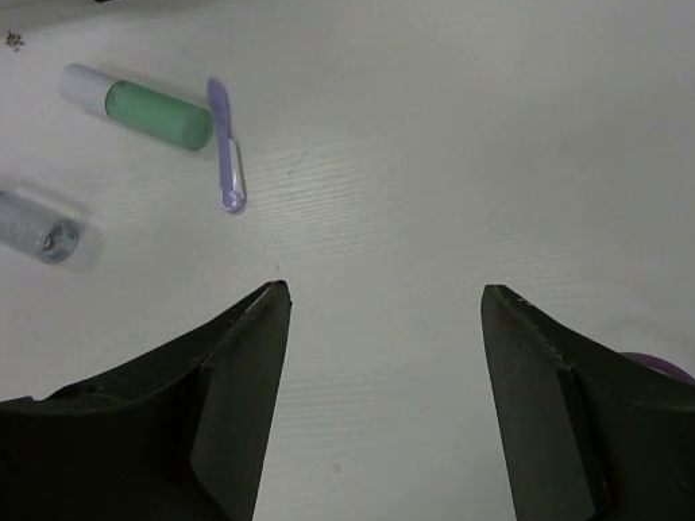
Prompt: To extend this photo's scene beyond the tube at (145, 108), continuing away from the gripper, should I add canvas on the right or left edge?
Options: right | left
Response: left

Prompt: An instruction says 'move ___ from the vial at (20, 220) to reach the tube at (145, 108)' in the camera's view. Which word would make it wrong, left or right?
Options: right | left
Response: left

